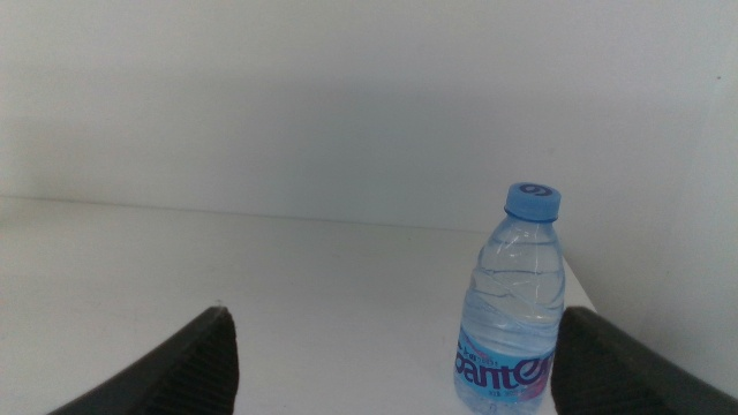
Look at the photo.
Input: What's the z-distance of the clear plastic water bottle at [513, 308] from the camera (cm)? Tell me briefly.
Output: Around 32.9 centimeters.
